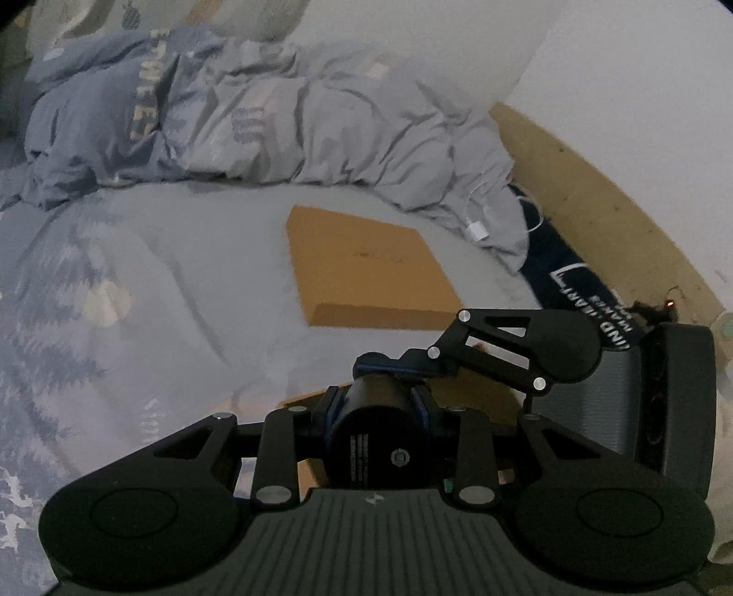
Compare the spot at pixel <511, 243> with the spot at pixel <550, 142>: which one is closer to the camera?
The spot at pixel <511, 243>
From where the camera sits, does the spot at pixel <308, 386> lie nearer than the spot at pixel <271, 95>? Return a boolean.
True
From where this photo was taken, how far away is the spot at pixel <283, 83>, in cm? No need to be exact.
Approx. 67 centimeters
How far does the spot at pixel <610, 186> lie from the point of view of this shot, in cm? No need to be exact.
Approx. 91 centimeters
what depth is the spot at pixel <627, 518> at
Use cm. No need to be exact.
Approx. 4 centimeters
